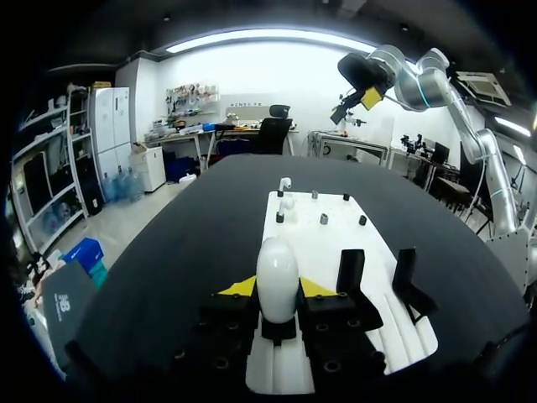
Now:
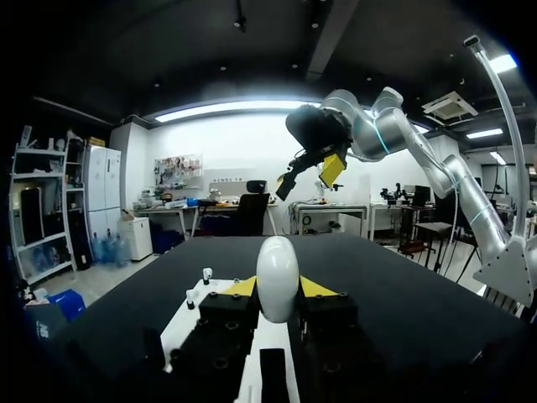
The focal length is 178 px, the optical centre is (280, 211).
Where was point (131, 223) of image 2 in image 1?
[143, 155]
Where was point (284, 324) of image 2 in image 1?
[378, 236]
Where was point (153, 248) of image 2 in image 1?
[166, 176]
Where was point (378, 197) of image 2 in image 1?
[399, 142]
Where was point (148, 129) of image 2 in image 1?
[158, 61]
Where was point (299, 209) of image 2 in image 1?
[321, 138]
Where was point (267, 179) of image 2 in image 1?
[290, 105]
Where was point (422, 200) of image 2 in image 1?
[441, 158]
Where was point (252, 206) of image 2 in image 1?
[273, 131]
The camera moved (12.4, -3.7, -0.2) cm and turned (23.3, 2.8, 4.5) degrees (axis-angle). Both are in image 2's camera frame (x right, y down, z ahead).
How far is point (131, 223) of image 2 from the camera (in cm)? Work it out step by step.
Match in image 1: (143, 155)
Lens distortion: too large to triangulate
Depth by eye: about 183.8 cm
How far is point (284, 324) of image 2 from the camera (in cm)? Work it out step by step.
Match in image 1: (378, 236)
Lens distortion: too large to triangulate
Depth by eye: about 19.4 cm
